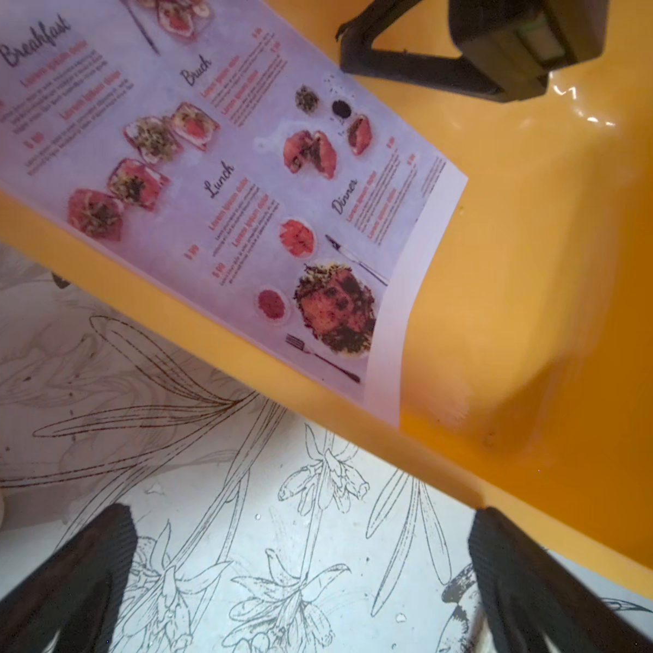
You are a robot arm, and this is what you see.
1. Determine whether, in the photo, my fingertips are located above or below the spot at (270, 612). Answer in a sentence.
In the photo, the fingertips are above the spot at (270, 612).
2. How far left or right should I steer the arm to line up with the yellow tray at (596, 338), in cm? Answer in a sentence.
Taken left-right from the claw, the yellow tray at (596, 338) is located 15.1 cm right.
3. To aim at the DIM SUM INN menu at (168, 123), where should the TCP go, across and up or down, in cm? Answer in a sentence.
Centering the claw on the DIM SUM INN menu at (168, 123) means moving it 5.4 cm left and 8.7 cm up.
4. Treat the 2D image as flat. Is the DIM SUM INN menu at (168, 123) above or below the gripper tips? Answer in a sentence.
In the 2D image, the DIM SUM INN menu at (168, 123) is above the gripper tips.
